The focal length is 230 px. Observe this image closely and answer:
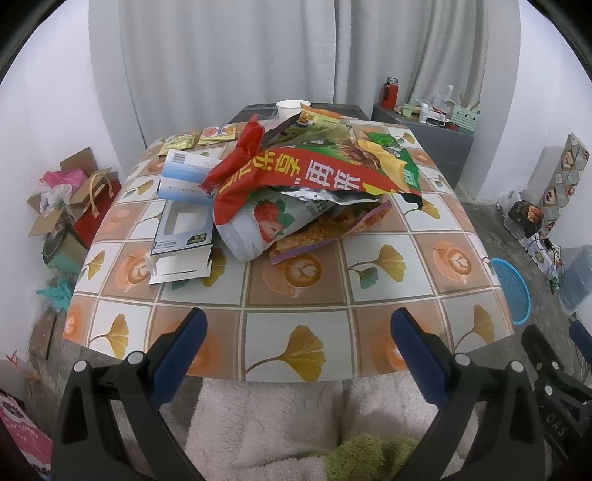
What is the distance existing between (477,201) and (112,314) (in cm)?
170.0

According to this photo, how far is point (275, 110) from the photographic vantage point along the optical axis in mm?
818

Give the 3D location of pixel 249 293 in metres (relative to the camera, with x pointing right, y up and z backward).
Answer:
(-0.046, -0.043, -0.216)

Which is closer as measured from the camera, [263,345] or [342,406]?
[263,345]

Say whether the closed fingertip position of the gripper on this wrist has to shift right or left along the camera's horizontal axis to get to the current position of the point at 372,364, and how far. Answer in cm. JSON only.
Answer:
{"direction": "right", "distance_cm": 6.4}

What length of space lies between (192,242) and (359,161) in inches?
7.24

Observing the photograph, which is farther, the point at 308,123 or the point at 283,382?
the point at 308,123

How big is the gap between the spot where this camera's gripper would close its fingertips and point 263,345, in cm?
7.6

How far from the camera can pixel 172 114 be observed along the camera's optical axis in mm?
954

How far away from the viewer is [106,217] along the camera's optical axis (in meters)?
0.304

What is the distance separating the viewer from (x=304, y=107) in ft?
0.707

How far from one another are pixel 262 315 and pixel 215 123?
119.4cm

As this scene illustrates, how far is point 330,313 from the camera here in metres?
0.202

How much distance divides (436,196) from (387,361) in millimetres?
289

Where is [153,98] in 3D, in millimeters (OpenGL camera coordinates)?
(-778, 820, -850)

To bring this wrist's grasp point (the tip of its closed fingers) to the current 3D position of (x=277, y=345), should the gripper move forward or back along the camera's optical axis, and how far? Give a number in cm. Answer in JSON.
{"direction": "forward", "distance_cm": 5.2}

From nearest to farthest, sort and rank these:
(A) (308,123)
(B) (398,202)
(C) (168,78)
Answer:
(A) (308,123)
(B) (398,202)
(C) (168,78)

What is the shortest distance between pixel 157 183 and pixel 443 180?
56.4 centimetres

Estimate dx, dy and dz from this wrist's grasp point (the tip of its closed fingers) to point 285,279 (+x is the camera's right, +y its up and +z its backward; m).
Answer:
(-0.011, 0.005, -0.096)

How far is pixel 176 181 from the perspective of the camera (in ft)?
0.727

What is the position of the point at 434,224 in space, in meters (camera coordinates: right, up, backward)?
(0.194, 0.036, -0.280)

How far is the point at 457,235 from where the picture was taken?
26.5 cm

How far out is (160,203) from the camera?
323 millimetres

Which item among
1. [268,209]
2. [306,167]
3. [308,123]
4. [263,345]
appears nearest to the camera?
[306,167]

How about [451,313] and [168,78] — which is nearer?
[451,313]

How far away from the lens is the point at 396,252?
248mm

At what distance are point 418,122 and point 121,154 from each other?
149.0cm
